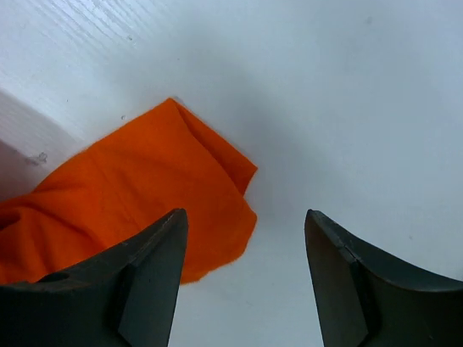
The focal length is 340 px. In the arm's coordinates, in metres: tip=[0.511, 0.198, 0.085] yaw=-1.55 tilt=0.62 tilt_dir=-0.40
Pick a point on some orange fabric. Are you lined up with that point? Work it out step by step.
Orange fabric: at (164, 162)
Going straight down, the gripper lands at: (218, 175)
Offset right in the image ≈ -0.032 m
Offset up in the image ≈ 0.010 m
Image right, in the arm's axes = (cos(yaw), sin(yaw)) = (cos(-1.55), sin(-1.55)) = (0.021, -1.000)
Image up, in the arm's axes = (-sin(yaw), cos(yaw)) = (1.000, 0.021)
Move = offset right × image right + offset up × image up = -0.032 × (0.021, -1.000) + 0.010 × (1.000, 0.021) = (0.009, 0.032) m
New position = tip + move = (0.511, 0.198) + (0.009, 0.032) = (0.520, 0.230) m
Length of the move = √(0.009² + 0.032²) = 0.033 m
Lined up (within 0.02 m)? 0.033 ≥ 0.02, so no
